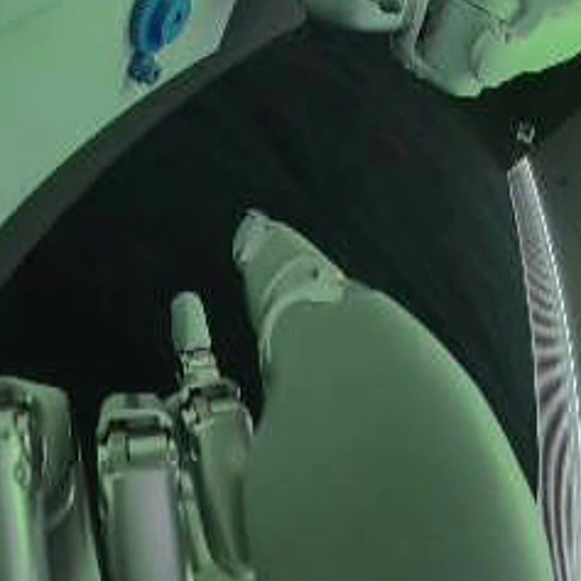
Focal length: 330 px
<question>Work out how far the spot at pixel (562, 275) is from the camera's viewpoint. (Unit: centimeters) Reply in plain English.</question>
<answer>The depth of the spot at pixel (562, 275) is 172.3cm.</answer>
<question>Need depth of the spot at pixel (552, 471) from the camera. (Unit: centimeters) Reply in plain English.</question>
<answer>The depth of the spot at pixel (552, 471) is 129.0cm.</answer>
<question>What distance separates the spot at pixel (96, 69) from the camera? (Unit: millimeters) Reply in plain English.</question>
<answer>In camera coordinates, the spot at pixel (96, 69) has a depth of 196mm.</answer>
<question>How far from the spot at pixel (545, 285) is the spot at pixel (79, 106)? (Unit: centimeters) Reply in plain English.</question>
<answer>The segment joining the spot at pixel (79, 106) and the spot at pixel (545, 285) has a length of 245.5cm.</answer>
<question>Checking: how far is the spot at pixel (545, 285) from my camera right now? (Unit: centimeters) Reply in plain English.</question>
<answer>The z-distance from the camera to the spot at pixel (545, 285) is 183.0cm.</answer>
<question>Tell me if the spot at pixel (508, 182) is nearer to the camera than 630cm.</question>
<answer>Yep</answer>
